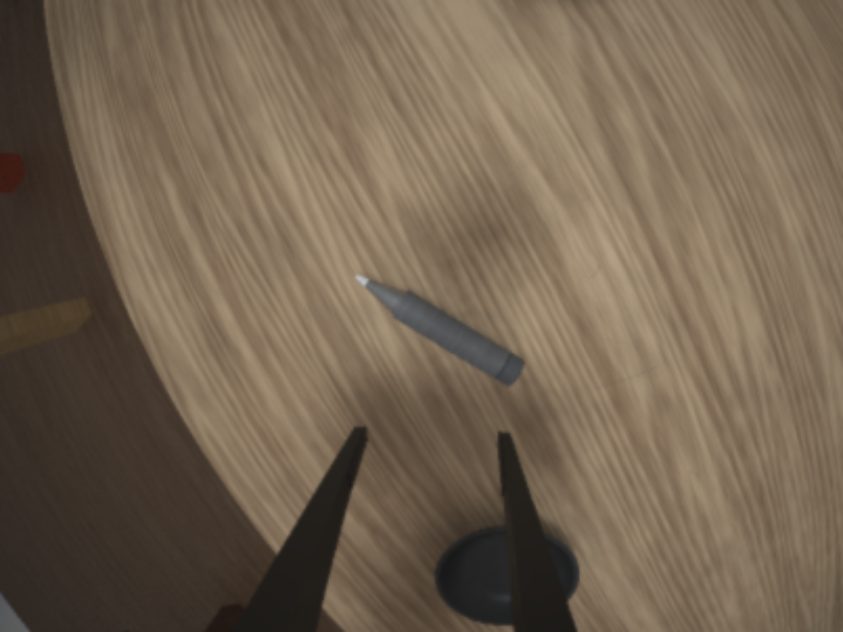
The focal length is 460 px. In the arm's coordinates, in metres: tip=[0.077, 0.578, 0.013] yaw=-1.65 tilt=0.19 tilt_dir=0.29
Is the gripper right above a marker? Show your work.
Marker: at (448, 331)
Spot straight below the gripper: (453, 367)
Offset right in the picture ≈ -0.001 m
Offset up in the picture ≈ 0.022 m
Picture right, in the arm's axes = (cos(yaw), sin(yaw)) = (cos(-1.65), sin(-1.65)) = (-0.079, -0.997)
Picture up, in the arm's axes = (-sin(yaw), cos(yaw)) = (0.997, -0.079)
Move = offset right × picture right + offset up × picture up = -0.001 × (-0.079, -0.997) + 0.022 × (0.997, -0.079) = (0.022, -0.001) m
Target = tip + move = (0.077, 0.578) + (0.022, -0.001) = (0.099, 0.577) m
Distance to move = √(0.022² + (-0.001)²) = 0.022 m
Lined up (within 0.02 m)? 0.022 ≥ 0.02, so no
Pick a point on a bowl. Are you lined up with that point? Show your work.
Bowl: at (486, 578)
Spot straight below the gripper: (453, 367)
Offset right in the picture ≈ 0.023 m
Offset up in the picture ≈ -0.137 m
Picture right, in the arm's axes = (cos(yaw), sin(yaw)) = (cos(-1.65), sin(-1.65)) = (-0.079, -0.997)
Picture up, in the arm's axes = (-sin(yaw), cos(yaw)) = (0.997, -0.079)
Move = offset right × picture right + offset up × picture up = 0.023 × (-0.079, -0.997) + (-0.137) × (0.997, -0.079) = (-0.138, -0.012) m
Target = tip + move = (0.077, 0.578) + (-0.138, -0.012) = (-0.061, 0.566) m
Distance to move = √((-0.138)² + (-0.012)²) = 0.139 m
Lined up (within 0.02 m)? 0.139 ≥ 0.02, so no
